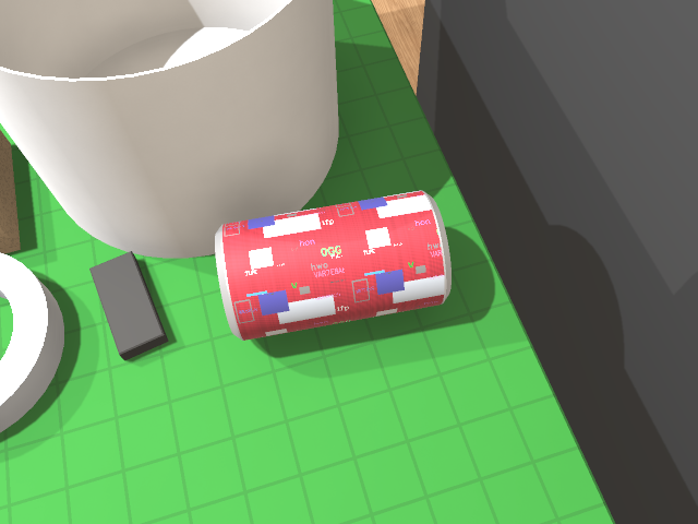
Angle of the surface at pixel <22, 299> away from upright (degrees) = 90
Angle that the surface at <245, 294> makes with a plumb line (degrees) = 49
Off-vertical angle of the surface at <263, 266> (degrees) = 71
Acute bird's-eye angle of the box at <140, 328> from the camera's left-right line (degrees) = 64
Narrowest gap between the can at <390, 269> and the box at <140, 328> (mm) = 41
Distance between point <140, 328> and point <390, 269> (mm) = 152
